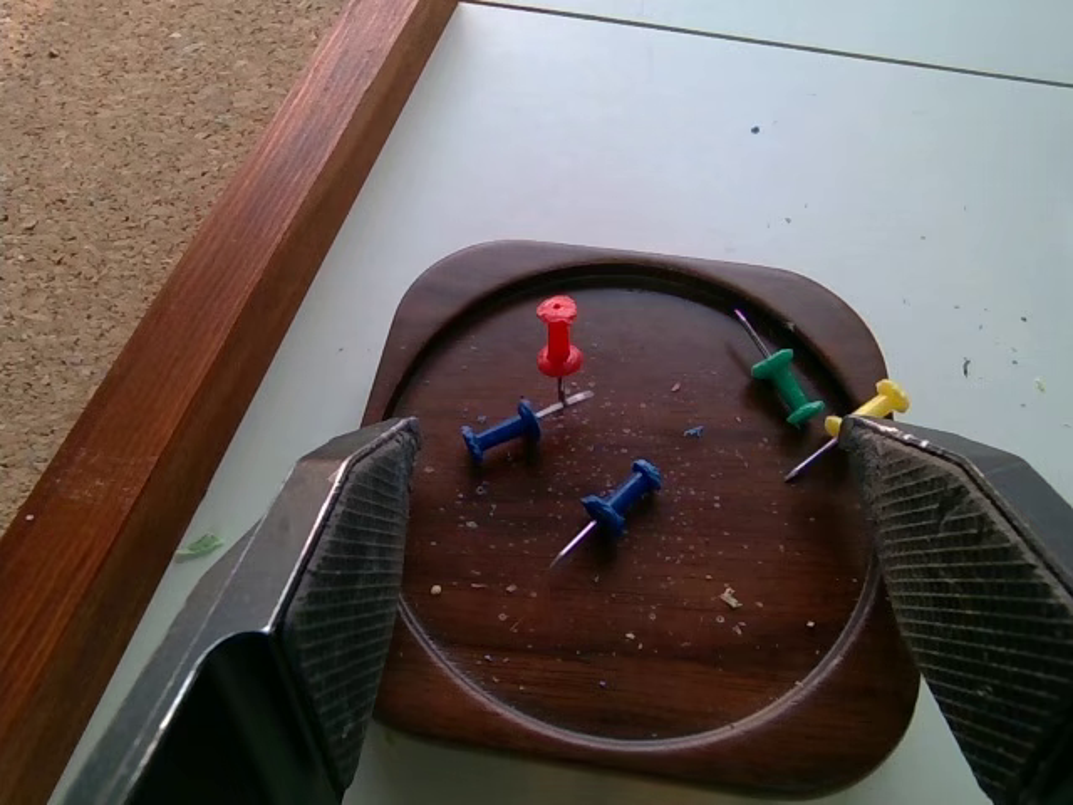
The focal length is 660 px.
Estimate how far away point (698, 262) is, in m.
0.13
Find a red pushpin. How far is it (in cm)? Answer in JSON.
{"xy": [560, 359], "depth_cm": 11.7}
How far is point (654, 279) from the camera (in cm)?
13.3
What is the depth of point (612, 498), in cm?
10.9
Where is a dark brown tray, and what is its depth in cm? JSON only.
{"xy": [523, 661], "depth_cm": 9.8}
